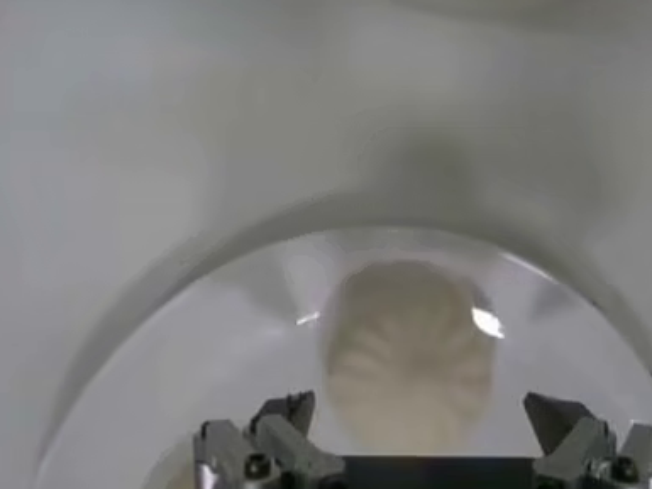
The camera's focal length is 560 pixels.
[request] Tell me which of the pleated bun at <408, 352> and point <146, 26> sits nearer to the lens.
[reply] the pleated bun at <408, 352>
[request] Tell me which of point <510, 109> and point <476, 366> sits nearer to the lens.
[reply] point <476, 366>
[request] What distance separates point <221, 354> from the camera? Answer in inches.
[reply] 10.5 inches
